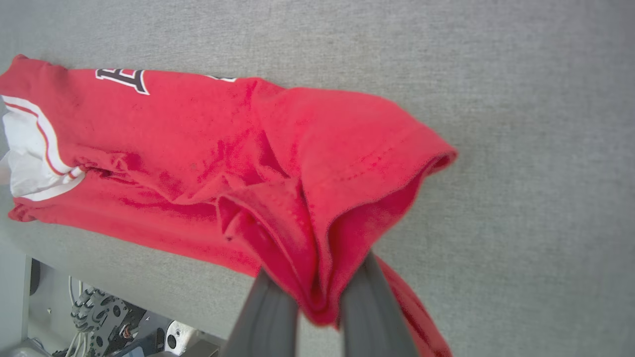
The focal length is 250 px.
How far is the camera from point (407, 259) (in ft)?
0.474

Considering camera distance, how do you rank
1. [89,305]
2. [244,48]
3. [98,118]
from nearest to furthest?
[244,48] → [98,118] → [89,305]

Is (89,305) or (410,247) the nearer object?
(410,247)

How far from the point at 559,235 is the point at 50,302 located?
147.9 cm

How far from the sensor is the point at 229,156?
6.59 inches

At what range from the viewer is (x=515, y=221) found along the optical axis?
0.419ft

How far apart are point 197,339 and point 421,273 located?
0.505 metres

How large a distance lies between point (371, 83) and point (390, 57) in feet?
0.061

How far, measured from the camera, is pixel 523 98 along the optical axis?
4.94 inches

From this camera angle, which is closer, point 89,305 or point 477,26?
point 477,26

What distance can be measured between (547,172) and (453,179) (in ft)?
0.152

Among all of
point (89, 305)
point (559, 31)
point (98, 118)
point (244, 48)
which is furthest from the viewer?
point (89, 305)

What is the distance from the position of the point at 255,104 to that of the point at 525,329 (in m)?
0.206

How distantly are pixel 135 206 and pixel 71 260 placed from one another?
0.146 meters

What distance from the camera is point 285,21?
0.163 m

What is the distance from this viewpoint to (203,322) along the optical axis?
0.201 meters

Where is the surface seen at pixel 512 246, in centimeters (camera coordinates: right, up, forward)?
(10.8, -3.9, 12.9)

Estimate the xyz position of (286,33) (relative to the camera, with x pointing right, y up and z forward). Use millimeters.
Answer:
(-20, 95, 162)

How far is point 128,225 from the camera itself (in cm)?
20.3

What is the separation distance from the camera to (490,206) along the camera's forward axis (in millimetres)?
131

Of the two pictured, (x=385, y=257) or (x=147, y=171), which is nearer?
(x=385, y=257)

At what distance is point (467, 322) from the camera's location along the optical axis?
0.136m

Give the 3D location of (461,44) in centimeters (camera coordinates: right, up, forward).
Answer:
(8.2, 7.3, 13.4)
